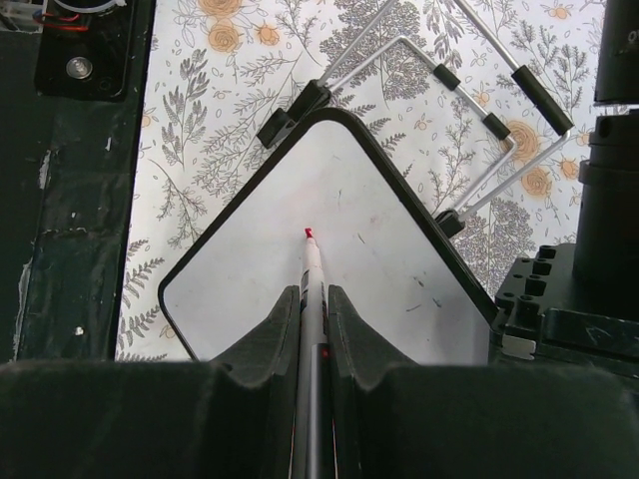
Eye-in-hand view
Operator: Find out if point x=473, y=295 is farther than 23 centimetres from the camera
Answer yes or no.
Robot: No.
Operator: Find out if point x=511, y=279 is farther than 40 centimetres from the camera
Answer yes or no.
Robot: No.
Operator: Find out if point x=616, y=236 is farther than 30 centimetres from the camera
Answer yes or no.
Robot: No.
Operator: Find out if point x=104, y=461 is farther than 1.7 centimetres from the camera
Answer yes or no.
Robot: Yes.
